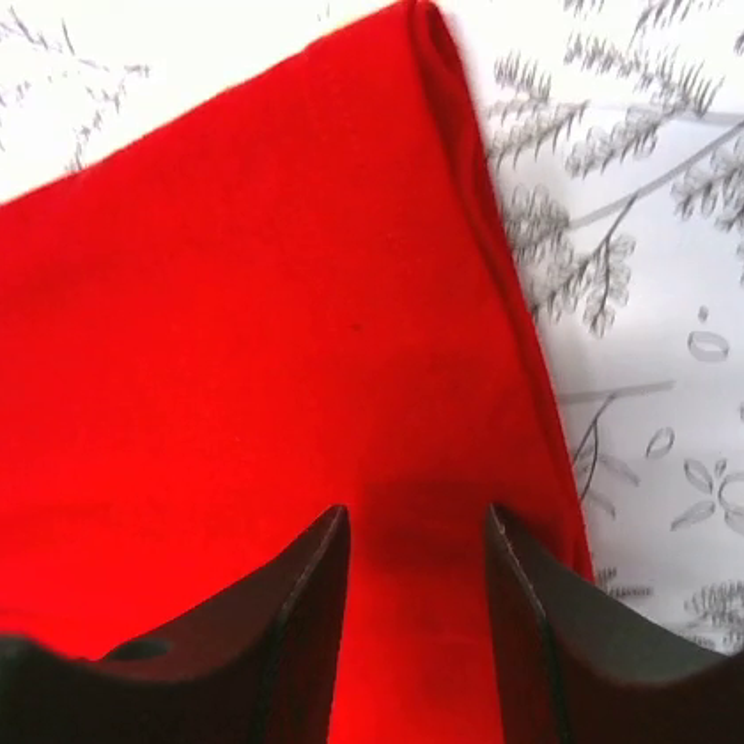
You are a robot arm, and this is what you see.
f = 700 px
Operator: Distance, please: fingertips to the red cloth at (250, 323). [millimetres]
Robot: I'd put it at 57 mm.
